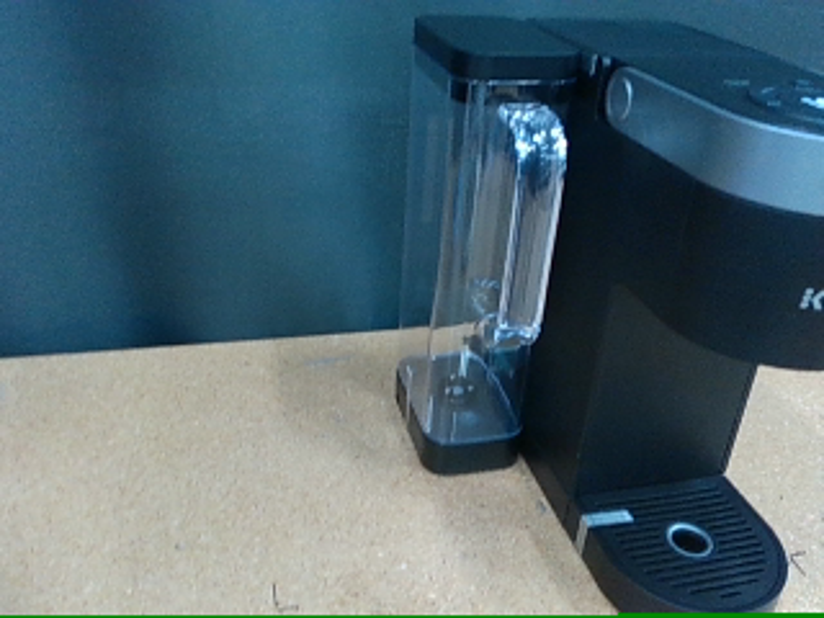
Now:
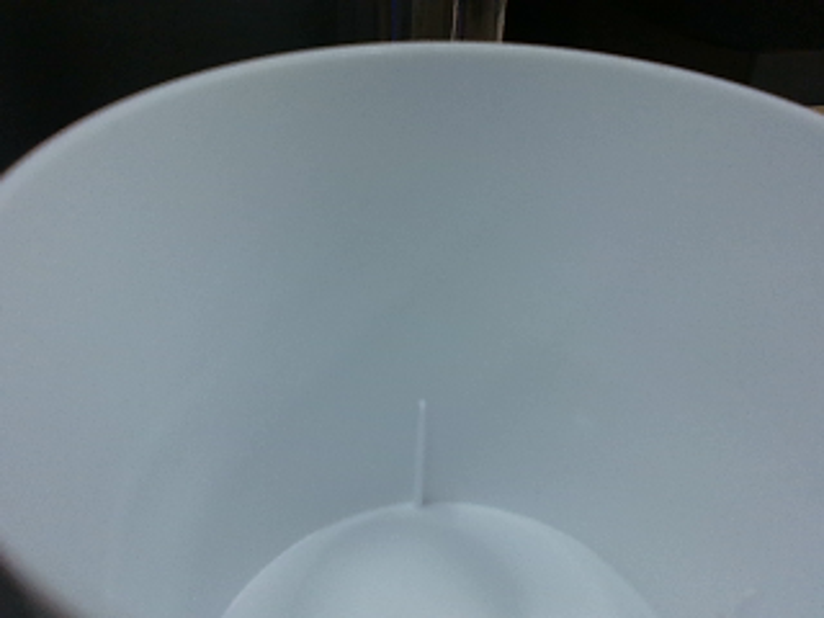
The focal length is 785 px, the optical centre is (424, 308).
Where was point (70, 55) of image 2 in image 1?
[169, 248]
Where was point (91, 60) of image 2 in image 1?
[186, 253]
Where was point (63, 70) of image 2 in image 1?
[161, 260]
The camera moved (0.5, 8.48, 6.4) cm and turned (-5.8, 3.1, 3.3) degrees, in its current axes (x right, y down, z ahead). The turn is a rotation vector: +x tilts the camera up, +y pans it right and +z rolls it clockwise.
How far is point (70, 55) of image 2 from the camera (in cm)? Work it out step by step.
Match in image 1: (169, 248)
Lens distortion: small
With the camera's turn undone = (169, 248) rotated by (5.8, -3.1, -3.3) degrees = (112, 182)
Shift in y = 182 - 55 = 127 px
Pixels from centre = 182 - 308 = -126 px
Depth = (focal length * move down - pixels from centre * move ahead) / shift = (785 * 8.48 - (-126) * 6.4) / 127 = (6656.8 - (-806.4)) / 127 = 7463.2 / 127 = 58.8 cm
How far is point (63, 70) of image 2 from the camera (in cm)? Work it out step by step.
Match in image 1: (161, 260)
Lens distortion: small
With the camera's turn undone = (161, 260) rotated by (5.8, -3.1, -3.3) degrees = (105, 195)
Shift in y = 195 - 70 = 125 px
Pixels from centre = 195 - 308 = -113 px
Depth = (focal length * move down - pixels from centre * move ahead) / shift = (785 * 8.48 - (-113) * 6.4) / 125 = (6656.8 - (-723.2)) / 125 = 7380 / 125 = 59.0 cm
